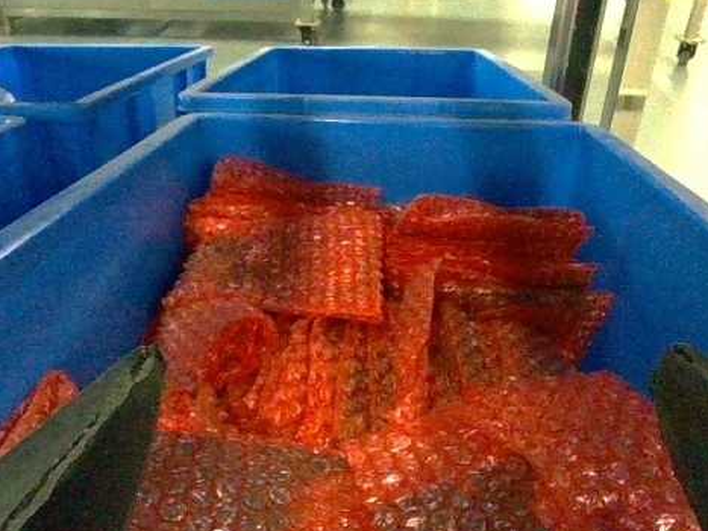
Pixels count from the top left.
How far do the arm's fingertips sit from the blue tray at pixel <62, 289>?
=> 250 mm
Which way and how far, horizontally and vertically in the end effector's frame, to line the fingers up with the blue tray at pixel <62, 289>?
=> 152 mm left and 108 mm down
